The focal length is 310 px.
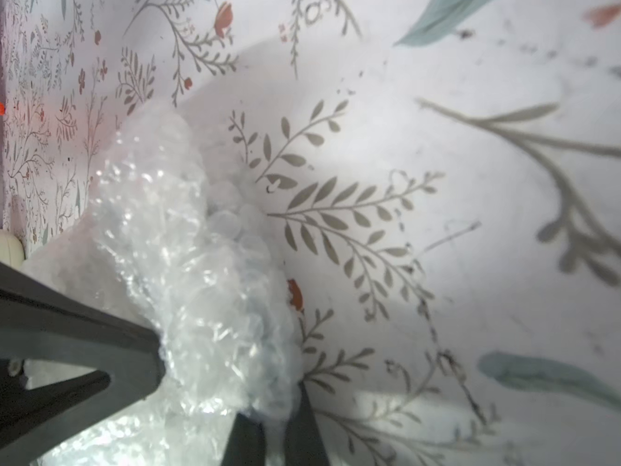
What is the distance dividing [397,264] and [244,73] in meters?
0.08

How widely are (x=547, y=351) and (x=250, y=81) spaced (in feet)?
0.36

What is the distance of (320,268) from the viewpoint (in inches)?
3.81

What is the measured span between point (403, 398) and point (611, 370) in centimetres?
4.0

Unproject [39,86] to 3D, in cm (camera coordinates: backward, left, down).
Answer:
(-29.5, 29.1, -14.7)

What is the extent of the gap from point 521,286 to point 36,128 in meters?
0.44

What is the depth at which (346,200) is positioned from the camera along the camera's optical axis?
91 mm

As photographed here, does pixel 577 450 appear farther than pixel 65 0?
No

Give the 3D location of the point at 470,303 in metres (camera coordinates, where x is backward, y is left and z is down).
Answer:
(-0.074, -0.034, 0.014)

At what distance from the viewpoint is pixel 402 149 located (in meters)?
0.08

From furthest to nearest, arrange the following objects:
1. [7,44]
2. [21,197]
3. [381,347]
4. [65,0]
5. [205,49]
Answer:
[7,44], [21,197], [65,0], [205,49], [381,347]

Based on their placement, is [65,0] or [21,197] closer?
[65,0]

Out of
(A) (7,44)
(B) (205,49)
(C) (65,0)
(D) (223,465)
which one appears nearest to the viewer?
(D) (223,465)

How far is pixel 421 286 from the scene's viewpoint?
0.262 ft

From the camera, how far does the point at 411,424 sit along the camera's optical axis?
0.08m

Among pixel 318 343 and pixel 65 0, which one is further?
pixel 65 0

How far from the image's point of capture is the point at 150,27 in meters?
0.15

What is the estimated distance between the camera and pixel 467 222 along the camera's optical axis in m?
0.07

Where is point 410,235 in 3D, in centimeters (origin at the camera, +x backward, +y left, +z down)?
(-8.1, -2.4, 0.0)

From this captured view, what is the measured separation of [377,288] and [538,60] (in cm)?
5.6

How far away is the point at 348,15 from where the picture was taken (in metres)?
0.09

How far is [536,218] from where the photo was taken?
0.07 meters

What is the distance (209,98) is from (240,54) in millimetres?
23
